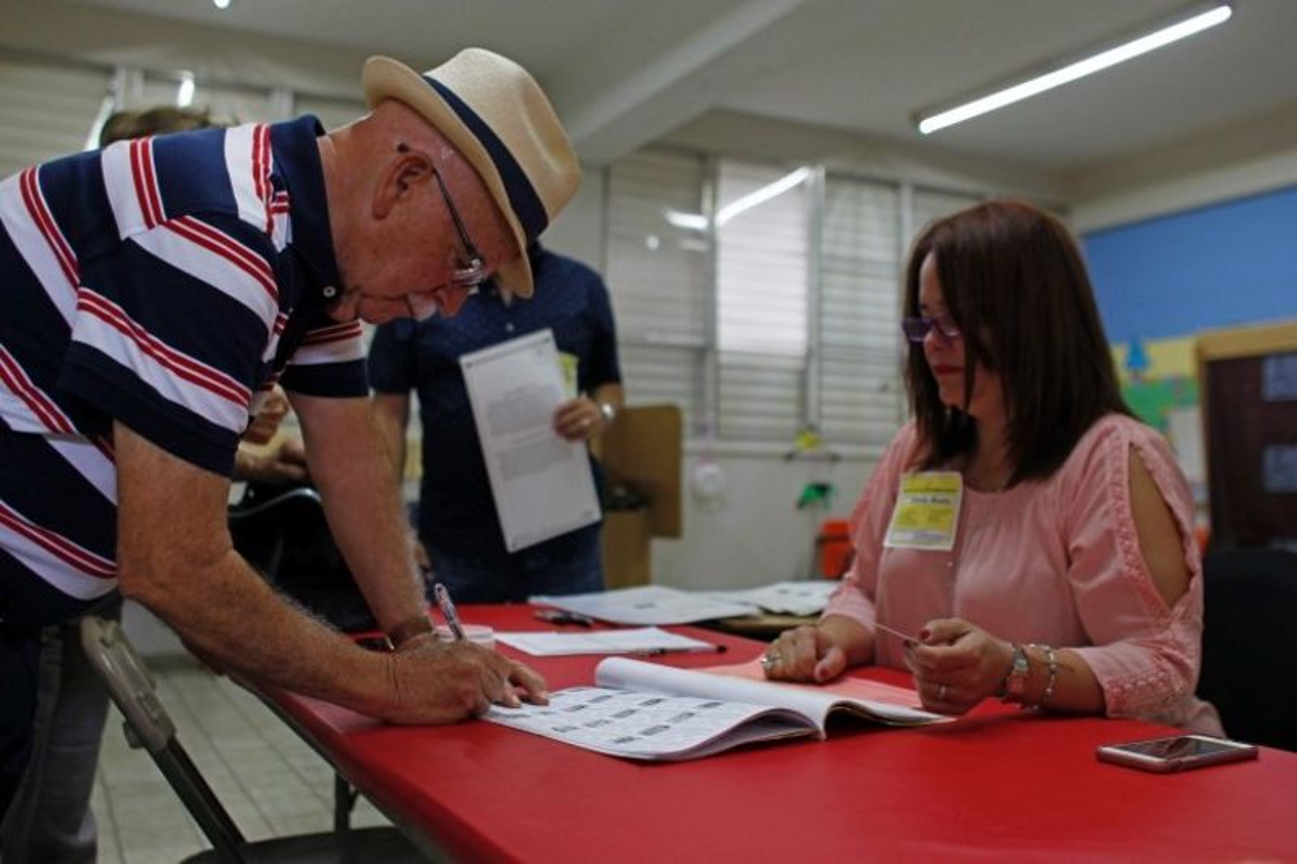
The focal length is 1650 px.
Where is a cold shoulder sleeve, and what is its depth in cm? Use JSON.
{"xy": [1122, 576], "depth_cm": 166.2}
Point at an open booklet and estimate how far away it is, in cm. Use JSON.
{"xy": [699, 709], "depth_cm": 147.8}
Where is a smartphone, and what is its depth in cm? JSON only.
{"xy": [1176, 752], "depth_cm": 137.5}
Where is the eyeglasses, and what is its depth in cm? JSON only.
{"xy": [474, 256], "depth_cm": 154.3}
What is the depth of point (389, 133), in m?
1.507
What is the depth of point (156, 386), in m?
1.323
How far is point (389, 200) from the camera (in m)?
1.500
